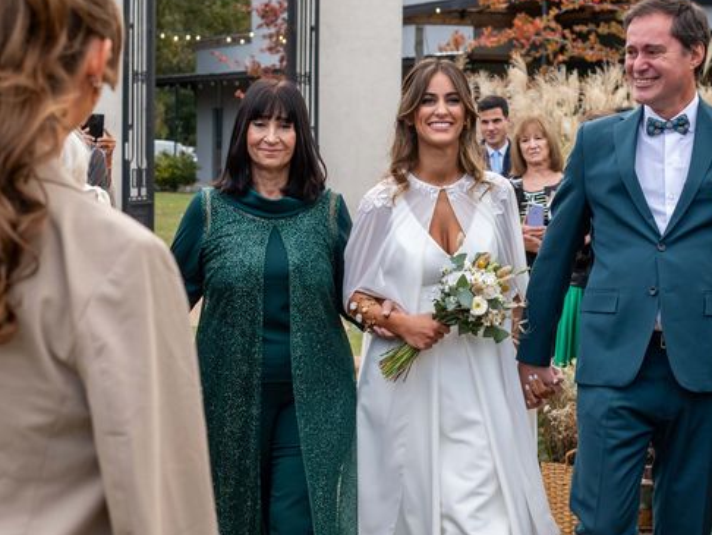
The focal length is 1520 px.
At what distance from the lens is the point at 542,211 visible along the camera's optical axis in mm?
9966

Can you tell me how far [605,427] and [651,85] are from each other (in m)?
1.29

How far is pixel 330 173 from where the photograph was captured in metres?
17.1

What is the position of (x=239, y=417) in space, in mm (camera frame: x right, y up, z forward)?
(-457, -586, 6007)

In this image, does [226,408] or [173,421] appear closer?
[173,421]

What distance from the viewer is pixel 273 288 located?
598 centimetres

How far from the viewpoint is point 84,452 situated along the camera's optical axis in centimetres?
252

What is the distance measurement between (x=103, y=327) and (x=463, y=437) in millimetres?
3892

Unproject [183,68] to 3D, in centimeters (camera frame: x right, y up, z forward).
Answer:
(-712, 824, 6313)

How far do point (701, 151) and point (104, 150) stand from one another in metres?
5.17

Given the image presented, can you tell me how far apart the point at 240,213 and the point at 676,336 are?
179 cm

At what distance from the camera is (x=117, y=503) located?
8.11 feet

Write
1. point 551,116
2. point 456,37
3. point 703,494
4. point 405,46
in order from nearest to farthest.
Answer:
point 703,494 < point 551,116 < point 456,37 < point 405,46

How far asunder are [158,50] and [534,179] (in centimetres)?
5063

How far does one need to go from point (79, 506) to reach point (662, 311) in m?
3.37

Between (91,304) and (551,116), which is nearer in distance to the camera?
(91,304)

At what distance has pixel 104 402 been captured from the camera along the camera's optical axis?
8.01ft

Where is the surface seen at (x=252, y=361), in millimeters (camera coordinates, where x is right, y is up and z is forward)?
(-404, -367, 5990)

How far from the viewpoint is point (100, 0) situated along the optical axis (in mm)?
2583

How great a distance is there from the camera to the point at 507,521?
6.13 meters

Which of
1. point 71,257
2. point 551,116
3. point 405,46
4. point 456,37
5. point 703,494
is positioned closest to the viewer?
point 71,257

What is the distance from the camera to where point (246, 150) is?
6.19 meters

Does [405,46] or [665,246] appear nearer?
[665,246]
